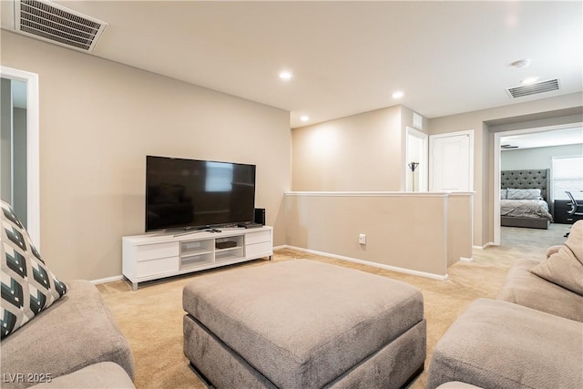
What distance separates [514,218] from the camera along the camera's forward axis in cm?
774

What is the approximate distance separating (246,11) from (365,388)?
2549mm

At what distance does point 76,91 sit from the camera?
2.77m

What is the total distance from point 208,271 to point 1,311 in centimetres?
267

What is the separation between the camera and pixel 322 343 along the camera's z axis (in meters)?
0.96

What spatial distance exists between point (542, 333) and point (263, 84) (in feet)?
11.6

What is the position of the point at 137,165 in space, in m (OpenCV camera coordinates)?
(-1.77, -0.33, 3.17)

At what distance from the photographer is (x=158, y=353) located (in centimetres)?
166

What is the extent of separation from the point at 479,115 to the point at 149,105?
526cm

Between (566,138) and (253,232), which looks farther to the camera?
(566,138)

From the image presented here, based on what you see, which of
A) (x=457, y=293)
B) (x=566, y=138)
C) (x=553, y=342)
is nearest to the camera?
(x=553, y=342)

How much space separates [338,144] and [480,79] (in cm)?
240

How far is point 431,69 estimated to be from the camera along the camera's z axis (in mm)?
3236

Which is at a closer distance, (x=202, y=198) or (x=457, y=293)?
(x=457, y=293)

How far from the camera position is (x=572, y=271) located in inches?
55.3

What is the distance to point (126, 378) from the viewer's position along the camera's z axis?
0.76m

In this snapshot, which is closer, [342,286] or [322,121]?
[342,286]

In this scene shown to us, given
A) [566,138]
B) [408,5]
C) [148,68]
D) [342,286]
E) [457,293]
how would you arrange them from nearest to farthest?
[342,286] → [408,5] → [457,293] → [148,68] → [566,138]

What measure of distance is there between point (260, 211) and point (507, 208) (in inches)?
300

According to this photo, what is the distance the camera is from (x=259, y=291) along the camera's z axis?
1352 millimetres

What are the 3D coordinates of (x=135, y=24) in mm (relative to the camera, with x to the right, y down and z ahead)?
(-1330, -1450, 2355)

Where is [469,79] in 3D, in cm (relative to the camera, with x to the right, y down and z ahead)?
(227, -146, 353)

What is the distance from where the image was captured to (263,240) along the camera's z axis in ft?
12.7
